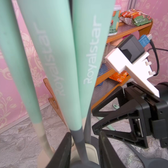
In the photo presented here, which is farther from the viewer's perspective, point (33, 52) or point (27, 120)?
point (27, 120)

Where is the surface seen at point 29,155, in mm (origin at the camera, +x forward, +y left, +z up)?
(324, 186, -226)

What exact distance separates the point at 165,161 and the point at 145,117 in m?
0.301

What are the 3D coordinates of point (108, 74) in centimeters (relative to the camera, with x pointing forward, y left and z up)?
(37.4, -9.8, 3.6)

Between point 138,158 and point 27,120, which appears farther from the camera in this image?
point 27,120

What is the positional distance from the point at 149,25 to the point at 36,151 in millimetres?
651

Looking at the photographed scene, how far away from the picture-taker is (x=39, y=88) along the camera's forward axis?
0.433 metres

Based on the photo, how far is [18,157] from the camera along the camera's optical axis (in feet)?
1.050

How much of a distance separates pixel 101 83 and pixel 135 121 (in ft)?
1.352

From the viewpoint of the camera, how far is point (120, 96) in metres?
0.191

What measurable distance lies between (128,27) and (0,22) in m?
0.443

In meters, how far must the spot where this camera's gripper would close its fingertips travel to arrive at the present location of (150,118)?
0.091

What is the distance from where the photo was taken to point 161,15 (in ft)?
1.536

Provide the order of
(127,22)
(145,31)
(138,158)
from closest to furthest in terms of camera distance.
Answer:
(138,158) → (127,22) → (145,31)

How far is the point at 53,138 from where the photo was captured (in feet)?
1.179

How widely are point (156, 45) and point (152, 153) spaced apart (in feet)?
1.695

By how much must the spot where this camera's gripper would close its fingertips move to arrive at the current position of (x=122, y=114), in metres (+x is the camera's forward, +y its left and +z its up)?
(0.037, -0.053, 0.008)

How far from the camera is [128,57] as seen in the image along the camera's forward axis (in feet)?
0.436

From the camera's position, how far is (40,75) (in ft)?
1.334

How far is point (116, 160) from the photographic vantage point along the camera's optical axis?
0.060 meters

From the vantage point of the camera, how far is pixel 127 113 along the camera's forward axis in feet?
0.427

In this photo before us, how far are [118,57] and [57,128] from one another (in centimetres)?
36.1

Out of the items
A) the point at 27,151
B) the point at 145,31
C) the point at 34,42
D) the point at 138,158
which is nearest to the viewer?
the point at 34,42

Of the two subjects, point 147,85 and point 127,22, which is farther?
point 127,22

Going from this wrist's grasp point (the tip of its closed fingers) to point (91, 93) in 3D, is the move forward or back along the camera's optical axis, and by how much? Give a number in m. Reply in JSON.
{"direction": "back", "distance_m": 0.036}

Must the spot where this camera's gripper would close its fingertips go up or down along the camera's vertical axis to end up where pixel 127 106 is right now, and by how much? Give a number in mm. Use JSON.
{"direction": "up", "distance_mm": 19}

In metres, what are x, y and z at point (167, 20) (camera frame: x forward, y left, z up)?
(0.457, -0.417, 0.296)
